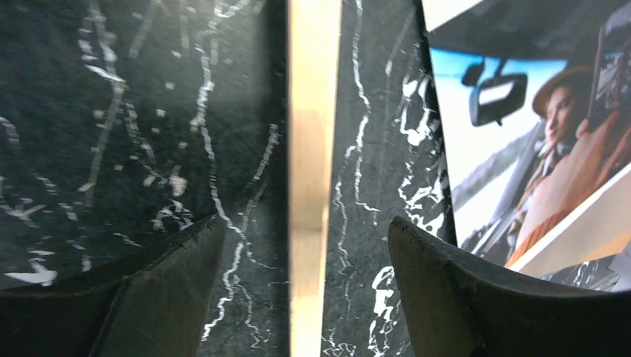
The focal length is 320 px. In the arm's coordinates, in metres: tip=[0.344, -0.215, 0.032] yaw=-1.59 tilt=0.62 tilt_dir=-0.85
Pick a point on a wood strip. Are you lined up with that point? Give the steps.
Wood strip: pixel (314, 15)
Going straight down, the gripper lands at: (294, 209)
Offset right in the image ≈ 0.009 m
Offset up in the image ≈ 0.084 m
Image right, in the arm's axes = (cos(yaw), sin(yaw)) = (cos(-1.59), sin(-1.59)) = (-0.019, -1.000)
Image up, in the arm's axes = (-sin(yaw), cos(yaw)) = (1.000, -0.019)
Move = offset right * image right + offset up * image up = 0.009 * (-0.019, -1.000) + 0.084 * (1.000, -0.019) = (0.084, -0.011) m
New position = tip + move = (0.344, -0.215) + (0.084, -0.011) = (0.428, -0.226) m
Distance to move = sqrt(0.084^2 + (-0.011)^2) = 0.085 m
Lined up (within 0.02 m)? 0.085 >= 0.02, so no
